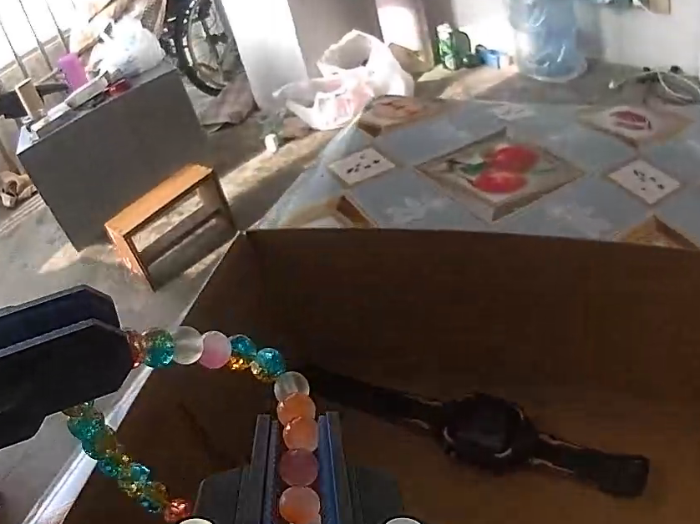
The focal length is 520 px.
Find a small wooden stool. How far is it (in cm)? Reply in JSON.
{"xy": [196, 178], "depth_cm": 126.0}
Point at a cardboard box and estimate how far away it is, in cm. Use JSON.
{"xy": [683, 359], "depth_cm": 21.9}
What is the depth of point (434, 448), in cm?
27.3
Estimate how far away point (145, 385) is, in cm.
21.2
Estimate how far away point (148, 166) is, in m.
1.482
